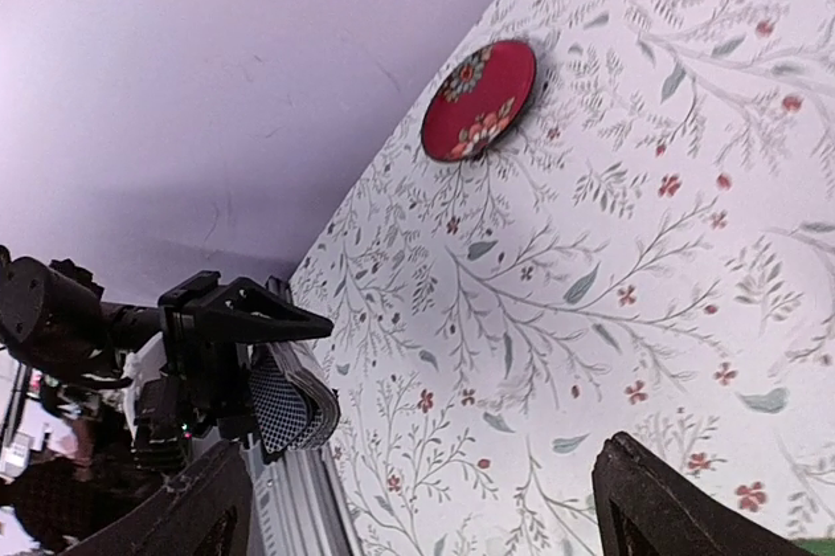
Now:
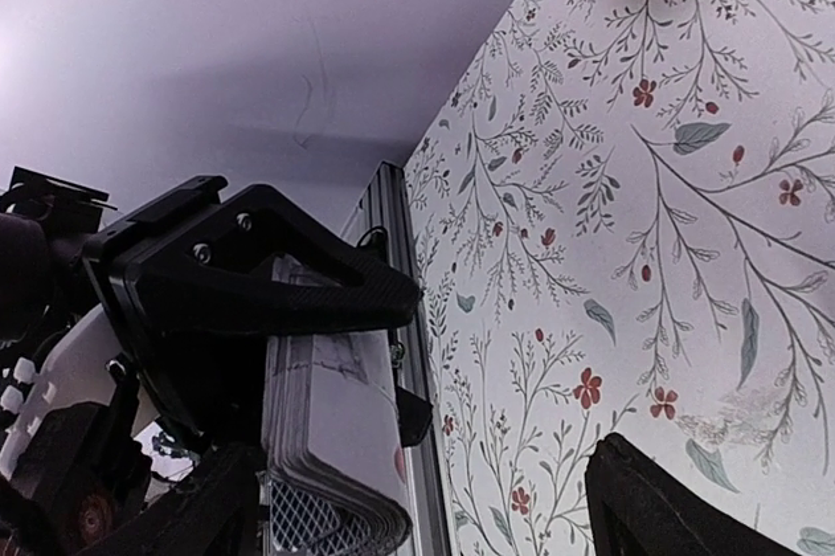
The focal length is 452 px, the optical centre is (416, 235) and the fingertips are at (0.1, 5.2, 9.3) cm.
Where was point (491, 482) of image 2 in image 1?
[373, 479]
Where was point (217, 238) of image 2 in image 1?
[235, 299]
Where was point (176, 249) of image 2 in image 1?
[219, 301]
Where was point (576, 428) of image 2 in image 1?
[421, 426]
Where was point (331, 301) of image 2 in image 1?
[296, 325]
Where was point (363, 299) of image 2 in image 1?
[311, 324]
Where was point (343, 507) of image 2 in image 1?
[314, 398]
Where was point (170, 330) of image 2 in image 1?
[210, 341]
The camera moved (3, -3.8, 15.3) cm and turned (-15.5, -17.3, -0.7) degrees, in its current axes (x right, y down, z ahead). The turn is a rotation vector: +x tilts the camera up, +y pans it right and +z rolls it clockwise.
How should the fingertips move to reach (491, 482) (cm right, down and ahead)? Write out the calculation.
Match in image 1: (373, 479)
Lens distortion: large, but it has little effect on this depth
Without the rotation = (373, 479) rotated by (15.5, 17.3, 0.7) degrees = (507, 340)
Shift in y = 340 - 482 = -142 px
Pixels from centre = 340 - 235 = 105 px
Depth = (focal length · move down - pixels from centre · move ahead) / shift = (452 · (-3.8) - 105 · 15.3) / (-142) = (-1717.6 - 1606.5) / (-142) = -3324.1 / (-142) = 23.4 cm
Right of the camera ≈ 4.4 cm
Down from the camera ≈ 14.3 cm
Offset = (right, down, depth) - fingertips = (4.4, 14.3, 23.4) - (0.1, 5.2, 9.3) = (4.3, 9.1, 14.1) cm
If I closed now, would that point be between the fingertips? no
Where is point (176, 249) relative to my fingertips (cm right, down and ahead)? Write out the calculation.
Match in image 1: (219, 301)
Lens distortion: large, but it has little effect on this depth
Without the rotation = (219, 301) rotated by (15.5, 17.3, 0.7) degrees = (367, 175)
Shift in x = 367 - 176 = 191 px
Pixels from centre = 367 - 416 = -49 px
Depth = (focal length · move right - pixels from centre · move ahead) / shift = (452 · 3 - (-49) · 15.3) / 191 = (1356 - (-749.7)) / 191 = 2105.7 / 191 = 11.0 cm
Right of the camera ≈ -6.5 cm
Down from the camera ≈ 0.4 cm
Offset = (right, down, depth) - fingertips = (-6.5, 0.4, 11.0) - (0.1, 5.2, 9.3) = (-6.6, -4.8, 1.7) cm
If I closed now, would that point be between the fingertips? no
